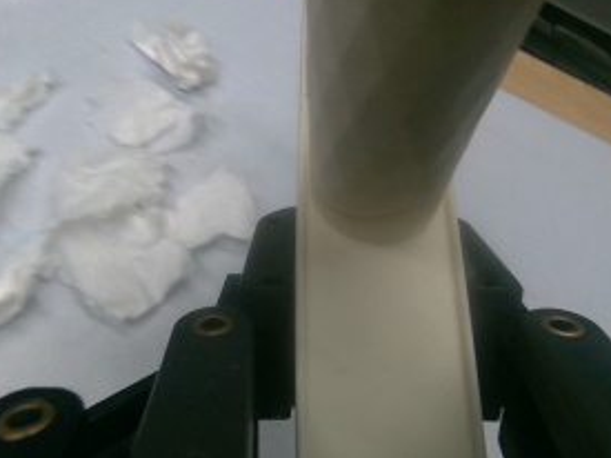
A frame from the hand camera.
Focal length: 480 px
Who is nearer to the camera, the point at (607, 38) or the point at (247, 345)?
point at (247, 345)
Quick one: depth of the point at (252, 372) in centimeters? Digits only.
6
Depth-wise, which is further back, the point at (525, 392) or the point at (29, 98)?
point at (29, 98)
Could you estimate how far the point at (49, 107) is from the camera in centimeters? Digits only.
25
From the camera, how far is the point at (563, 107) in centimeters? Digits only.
35
